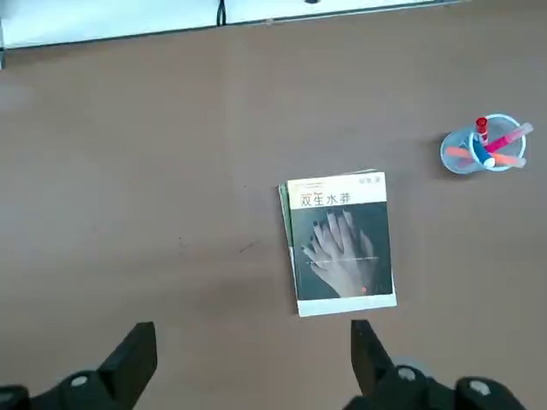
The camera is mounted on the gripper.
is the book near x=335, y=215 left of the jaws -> No.
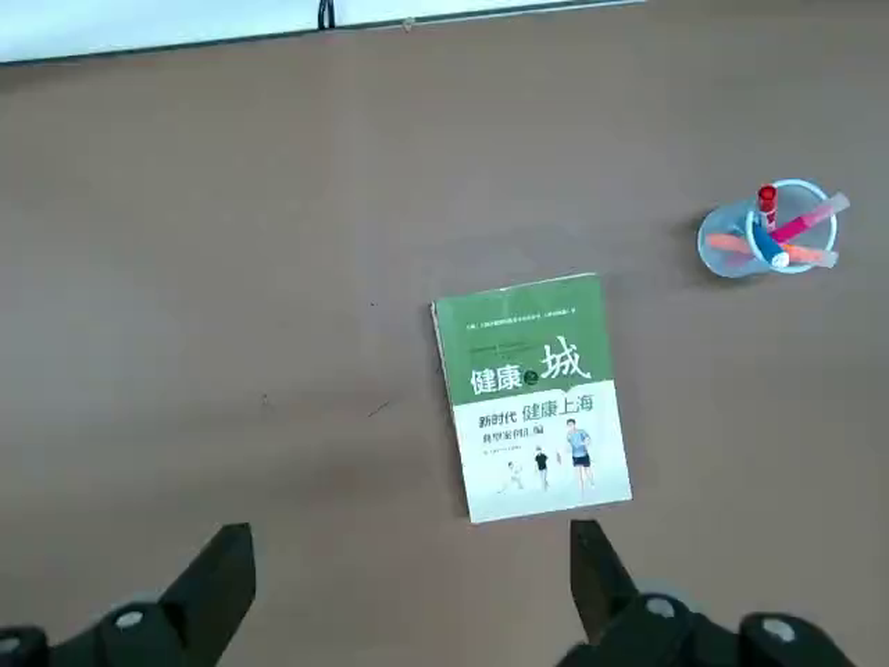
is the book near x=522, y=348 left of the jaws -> No.
